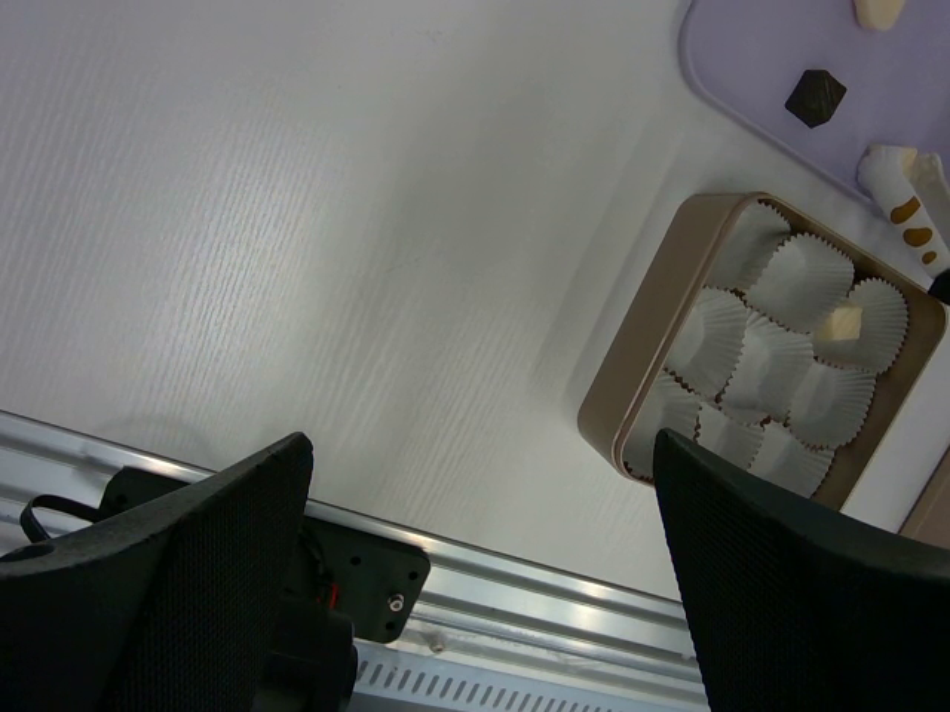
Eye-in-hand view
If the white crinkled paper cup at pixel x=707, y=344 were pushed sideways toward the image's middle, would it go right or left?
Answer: left
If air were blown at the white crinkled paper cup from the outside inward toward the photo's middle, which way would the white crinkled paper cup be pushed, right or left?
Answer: left
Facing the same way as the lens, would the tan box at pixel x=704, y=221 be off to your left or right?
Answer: right
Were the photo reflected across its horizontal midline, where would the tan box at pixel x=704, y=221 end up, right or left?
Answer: right
